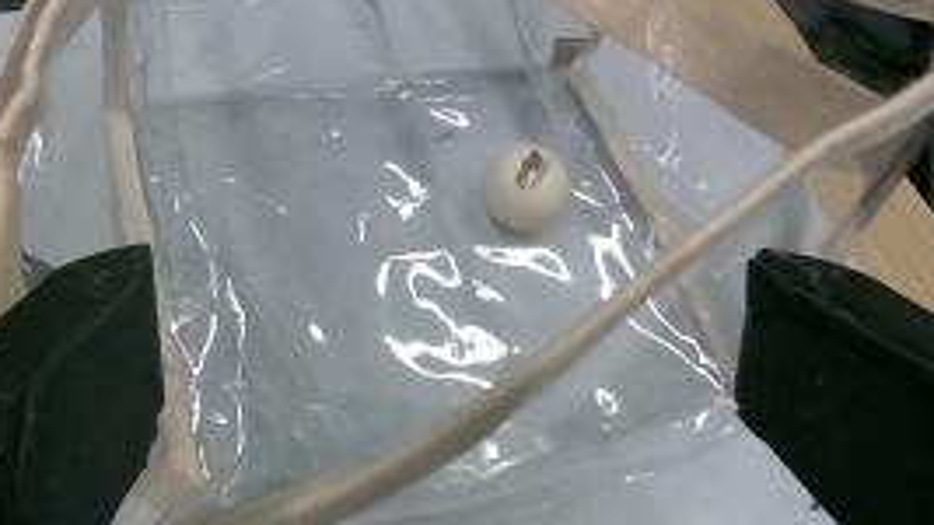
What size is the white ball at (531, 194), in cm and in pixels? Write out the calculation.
True size ≈ 4.1 cm
Opposite edges: (497, 160), (556, 219)
Size in pixels = √((556 - 497)² + (219 - 160)²) = 83 px
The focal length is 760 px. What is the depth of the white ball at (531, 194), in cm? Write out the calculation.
Distance = focal length × true size / size in pixels = 760 × 4.1 / 83 = 37.5 cm
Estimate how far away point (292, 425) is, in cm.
29.8
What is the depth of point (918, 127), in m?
0.20
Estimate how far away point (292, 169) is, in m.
0.36
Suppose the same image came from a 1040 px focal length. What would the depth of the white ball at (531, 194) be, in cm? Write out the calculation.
Distance = focal length × true size / size in pixels = 1040 × 4.1 / 83 = 51.4 cm
